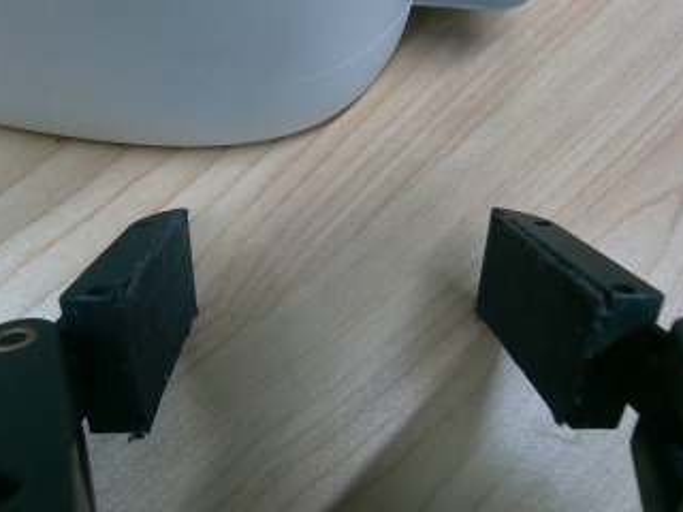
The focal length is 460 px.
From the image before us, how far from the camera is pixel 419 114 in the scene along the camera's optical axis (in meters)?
0.131

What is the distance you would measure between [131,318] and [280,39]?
0.208 ft

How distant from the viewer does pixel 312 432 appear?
0.305 feet

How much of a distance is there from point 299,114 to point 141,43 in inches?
1.54

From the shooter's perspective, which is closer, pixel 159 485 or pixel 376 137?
pixel 159 485

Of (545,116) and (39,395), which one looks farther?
(545,116)

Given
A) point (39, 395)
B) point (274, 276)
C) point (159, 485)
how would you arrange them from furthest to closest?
point (274, 276), point (159, 485), point (39, 395)

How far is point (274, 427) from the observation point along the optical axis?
0.092 metres

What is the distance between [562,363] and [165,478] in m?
0.073

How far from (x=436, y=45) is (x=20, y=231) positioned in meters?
0.127

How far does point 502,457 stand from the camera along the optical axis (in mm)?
94

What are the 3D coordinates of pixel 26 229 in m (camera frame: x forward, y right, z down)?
(0.106, -0.076, -0.006)

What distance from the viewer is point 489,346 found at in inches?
4.08

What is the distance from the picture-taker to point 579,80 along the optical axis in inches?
5.58

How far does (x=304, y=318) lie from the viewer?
4.05 inches

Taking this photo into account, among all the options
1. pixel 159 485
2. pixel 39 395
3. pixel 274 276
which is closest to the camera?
pixel 39 395

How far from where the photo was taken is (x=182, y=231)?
3.50 inches

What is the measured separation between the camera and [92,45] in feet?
0.294

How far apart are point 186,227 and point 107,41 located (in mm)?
41

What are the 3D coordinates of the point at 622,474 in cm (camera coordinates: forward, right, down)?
(9.5, 5.5, 4.3)

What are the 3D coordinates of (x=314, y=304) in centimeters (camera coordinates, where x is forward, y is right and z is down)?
(10.5, -0.6, 1.1)

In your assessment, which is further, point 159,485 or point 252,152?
point 252,152
